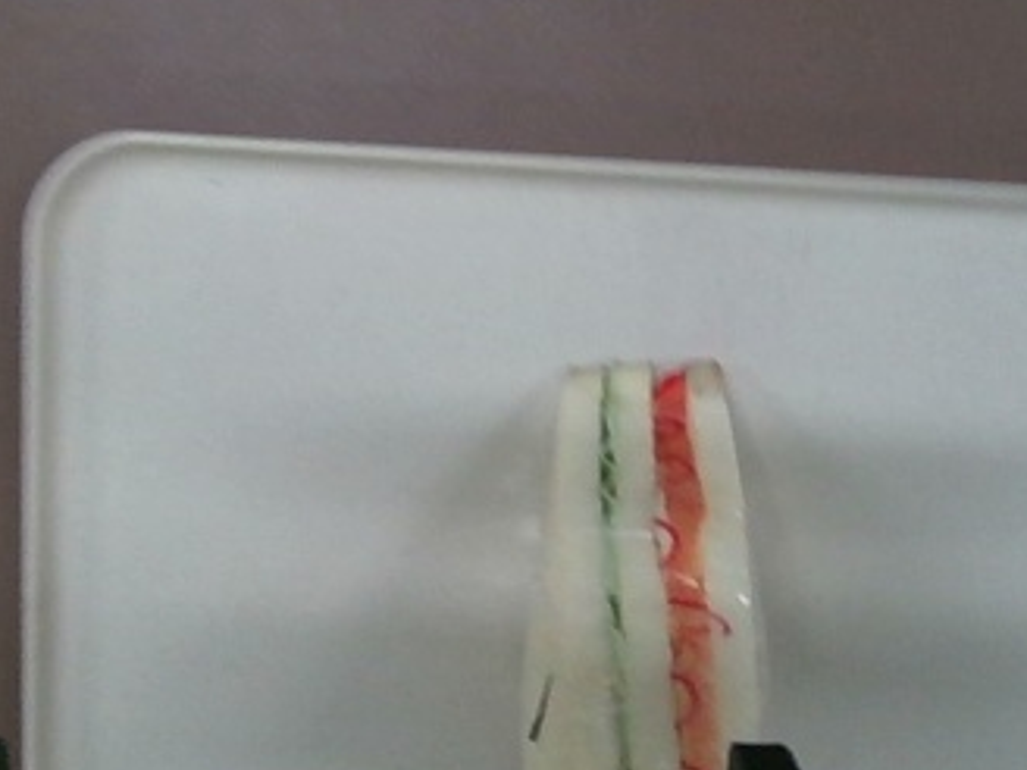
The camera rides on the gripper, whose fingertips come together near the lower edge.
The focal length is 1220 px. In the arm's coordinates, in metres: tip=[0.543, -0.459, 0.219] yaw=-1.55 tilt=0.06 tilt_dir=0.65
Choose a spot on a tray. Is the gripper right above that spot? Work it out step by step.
Tray: at (1012, 399)
Spot straight below the gripper: (451, 462)
Error right in the image: about 0.168 m
Error up in the image: about 0.019 m
Image right, in the arm's axes = (cos(yaw), sin(yaw)) = (cos(-1.55), sin(-1.55)) = (0.021, -1.000)
Image up, in the arm's axes = (-sin(yaw), cos(yaw)) = (1.000, 0.021)
Move = error right * image right + error up * image up = 0.168 * (0.021, -1.000) + 0.019 * (1.000, 0.021) = (0.023, -0.168) m
Target = tip + move = (0.543, -0.459) + (0.023, -0.168) = (0.566, -0.627) m
Length of the move = sqrt(0.023^2 + (-0.168)^2) = 0.170 m
Lined up (within 0.02 m)? 0.170 >= 0.02, so no
